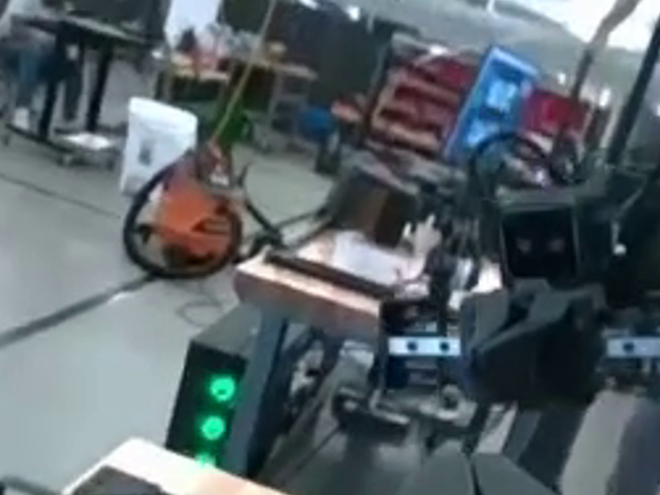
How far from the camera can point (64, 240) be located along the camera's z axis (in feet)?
14.412

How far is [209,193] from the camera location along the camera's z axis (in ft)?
14.569

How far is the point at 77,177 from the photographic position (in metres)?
5.525

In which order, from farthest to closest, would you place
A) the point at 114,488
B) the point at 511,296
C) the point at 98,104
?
the point at 98,104 > the point at 114,488 > the point at 511,296

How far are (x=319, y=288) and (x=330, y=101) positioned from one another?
3484mm

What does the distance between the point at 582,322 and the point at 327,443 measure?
234.1cm

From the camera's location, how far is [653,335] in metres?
0.418

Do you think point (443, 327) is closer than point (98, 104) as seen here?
Yes

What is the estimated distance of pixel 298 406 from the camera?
261.9cm

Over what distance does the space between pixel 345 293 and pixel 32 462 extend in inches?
47.76

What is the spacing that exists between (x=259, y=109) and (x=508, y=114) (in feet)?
7.757

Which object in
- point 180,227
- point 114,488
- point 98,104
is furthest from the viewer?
point 98,104

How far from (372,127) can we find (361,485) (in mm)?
1589

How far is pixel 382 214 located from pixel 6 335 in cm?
173.7

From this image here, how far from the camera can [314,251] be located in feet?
6.689

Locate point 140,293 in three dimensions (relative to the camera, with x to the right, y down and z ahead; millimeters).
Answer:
(-863, 222, 4019)

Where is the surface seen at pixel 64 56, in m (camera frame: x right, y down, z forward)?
(-1.624, -1.160, 5.573)

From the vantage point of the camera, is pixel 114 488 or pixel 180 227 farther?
pixel 180 227

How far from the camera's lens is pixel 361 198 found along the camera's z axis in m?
2.147

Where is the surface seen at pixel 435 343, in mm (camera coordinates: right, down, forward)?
(60, 54, 476)

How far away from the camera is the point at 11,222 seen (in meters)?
4.433

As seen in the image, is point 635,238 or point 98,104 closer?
point 635,238

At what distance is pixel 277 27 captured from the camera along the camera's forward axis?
5.146 m
